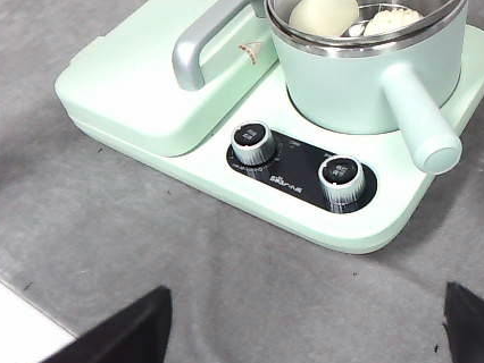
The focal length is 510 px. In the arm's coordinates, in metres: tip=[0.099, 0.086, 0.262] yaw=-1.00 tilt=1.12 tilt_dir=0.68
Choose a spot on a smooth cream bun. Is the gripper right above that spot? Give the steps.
Smooth cream bun: at (322, 10)
Going straight down, the gripper lands: below the image
Error right in the image ~ -0.011 m
Error up in the image ~ 0.323 m
Image right, in the arm's axes = (cos(yaw), sin(yaw)) = (cos(-1.00), sin(-1.00)) = (0.540, -0.841)
Image up, in the arm's axes = (-sin(yaw), cos(yaw)) = (0.841, 0.540)
Move = error right * image right + error up * image up = -0.011 * (0.540, -0.841) + 0.323 * (0.841, 0.540) = (0.266, 0.184) m
Goal = tip + move = (0.099, 0.086) + (0.266, 0.184) = (0.365, 0.270) m
Length of the move = sqrt(0.266**2 + 0.184**2) = 0.323 m
Lined up (within 0.02 m)? 0.323 >= 0.02, so no
